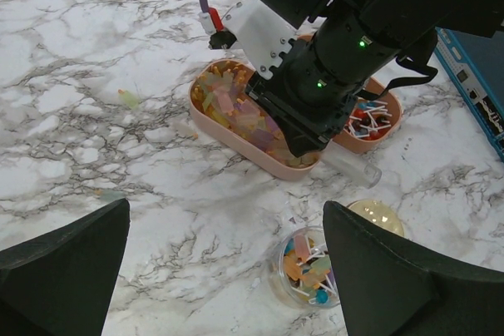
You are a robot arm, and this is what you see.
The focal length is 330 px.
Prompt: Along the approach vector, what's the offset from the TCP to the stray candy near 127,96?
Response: Approximately 0.281 m.

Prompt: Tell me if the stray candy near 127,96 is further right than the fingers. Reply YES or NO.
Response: NO.

